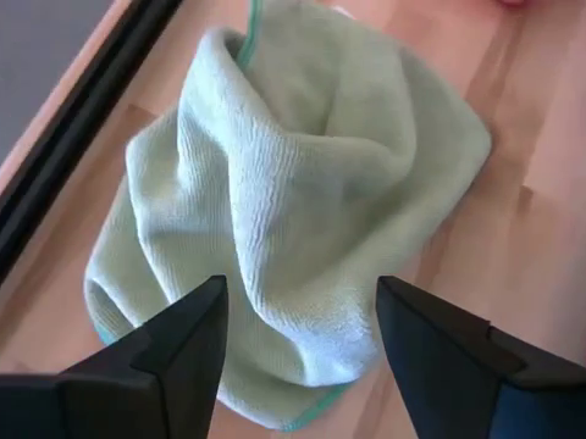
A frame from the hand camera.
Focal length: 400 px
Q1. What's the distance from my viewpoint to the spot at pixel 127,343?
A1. Looks like 6.6 cm.

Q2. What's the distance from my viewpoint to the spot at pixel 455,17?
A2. Looks like 30.2 cm.

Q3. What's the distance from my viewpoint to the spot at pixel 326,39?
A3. Looks like 24.0 cm.

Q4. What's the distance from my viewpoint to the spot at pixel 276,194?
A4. Looks like 16.3 cm.

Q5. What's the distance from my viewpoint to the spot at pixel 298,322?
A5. Looks like 16.6 cm.

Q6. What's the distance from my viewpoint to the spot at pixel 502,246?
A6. Looks like 26.8 cm.

